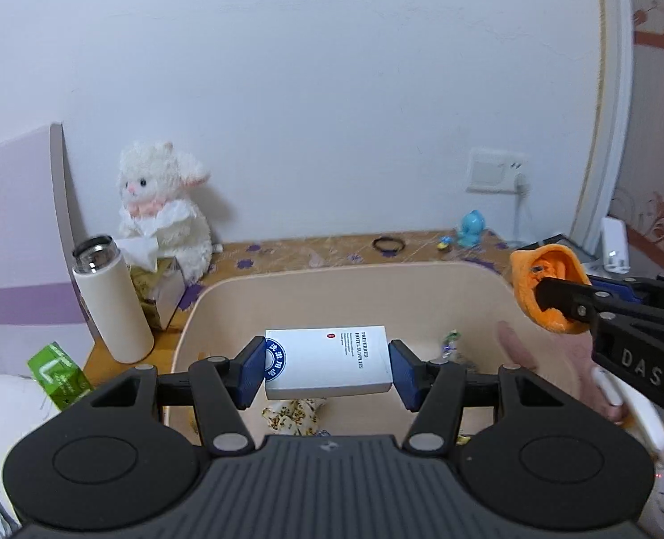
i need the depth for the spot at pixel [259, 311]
0.322 meters
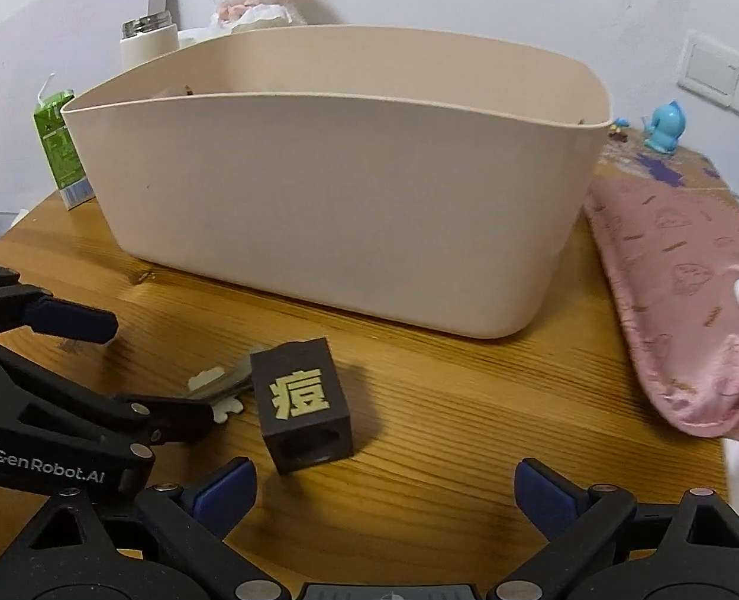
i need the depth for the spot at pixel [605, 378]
0.200 meters
